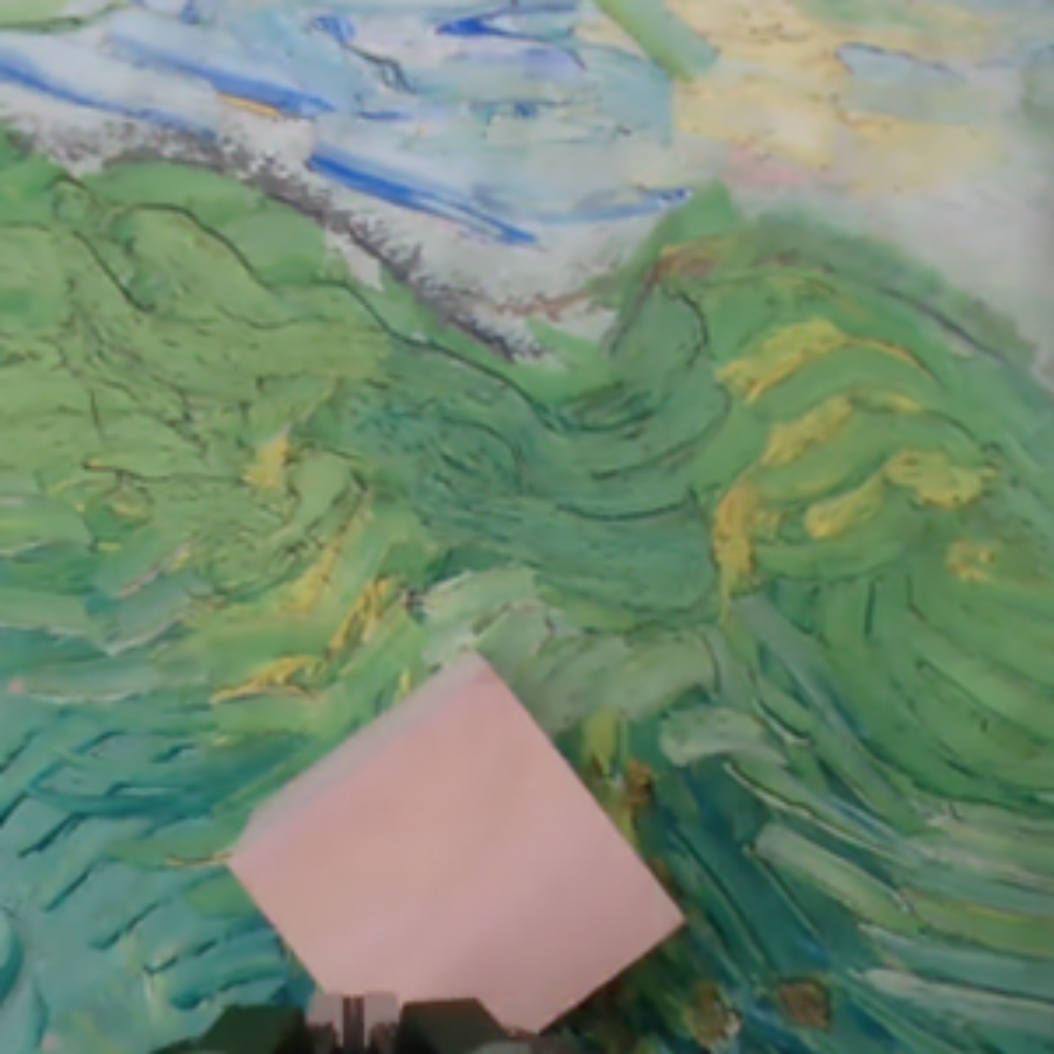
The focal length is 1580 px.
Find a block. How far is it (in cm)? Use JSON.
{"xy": [435, 866], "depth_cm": 28.6}
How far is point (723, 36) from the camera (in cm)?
34.2
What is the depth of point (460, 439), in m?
0.343
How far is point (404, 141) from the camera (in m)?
0.341
